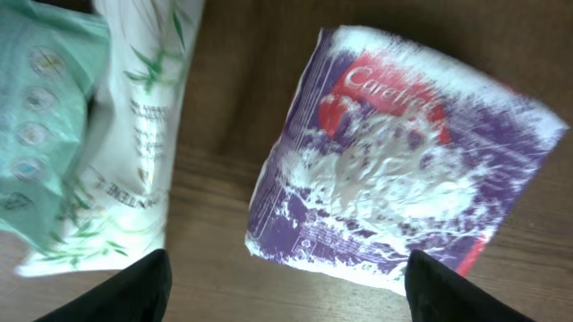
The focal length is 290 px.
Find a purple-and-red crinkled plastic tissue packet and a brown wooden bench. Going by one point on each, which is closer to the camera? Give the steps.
Purple-and-red crinkled plastic tissue packet: at (403, 161), depth ≈ 12.9 cm
Brown wooden bench: at (210, 286), depth ≈ 21.1 cm
Compare the depths: 12.9 < 21.1
Answer: purple-and-red crinkled plastic tissue packet
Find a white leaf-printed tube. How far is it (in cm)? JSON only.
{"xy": [135, 134], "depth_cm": 13.6}
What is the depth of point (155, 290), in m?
0.085
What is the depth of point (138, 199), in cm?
14.7
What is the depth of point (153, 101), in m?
0.130
